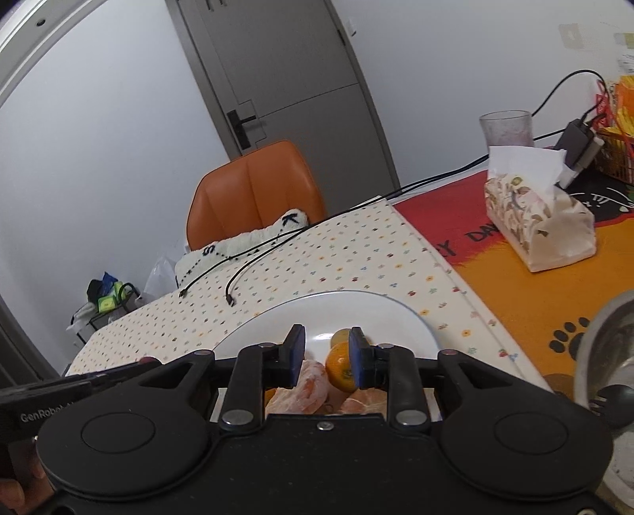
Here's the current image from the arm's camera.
**Question:** Does the camera see the surface at x=140, y=278 from a shorter distance than the surface at x=263, y=92?
**Answer:** nope

**Question:** Is the surface at x=309, y=64 more than 0.6 m from where the picture was taken?
**Answer:** yep

**Question:** Compared with the surface at x=548, y=92, is the surface at x=432, y=117 farther from the camera?
**Answer:** yep

**Question:** Give an estimate of the distance between the surface at x=288, y=395 and the surface at x=338, y=38. Report lengths in m. No need to be exact.
**Answer:** ~1.8 m

**Question:** Pick the farther one: the surface at x=288, y=395 or the surface at x=338, y=38.
**Answer:** the surface at x=338, y=38

**Question:** In three-dimensional space, how far apart are the surface at x=432, y=117 and the surface at x=309, y=64 (m)? No need to be exact.
**Answer:** ~0.8 m

